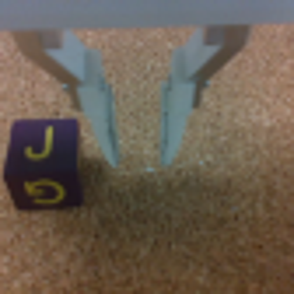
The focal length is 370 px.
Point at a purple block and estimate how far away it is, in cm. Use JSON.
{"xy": [40, 173], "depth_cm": 17.5}
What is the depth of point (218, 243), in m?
0.188
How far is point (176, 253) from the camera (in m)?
0.184
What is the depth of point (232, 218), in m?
0.198
